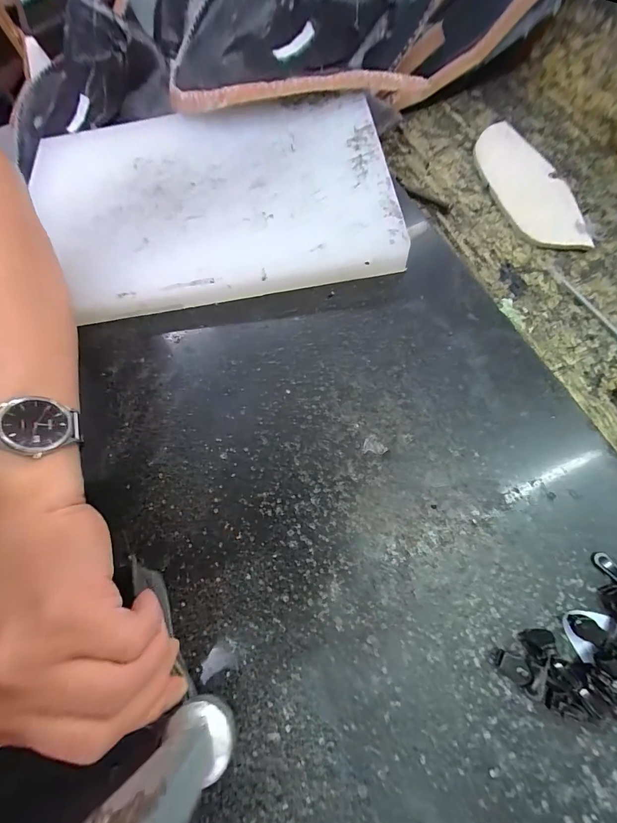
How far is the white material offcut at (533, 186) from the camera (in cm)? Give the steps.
Edges: (487, 127), (586, 250)
Physical size ≈ 14.6 cm
Apparent size = √((586 - 487)² + (250 - 127)²) = 158 px
Focal length ≈ 320 px
Distance from the camera = focal length × physical size / apparent size = 320 × 14.6 / 158 = 29.6 cm
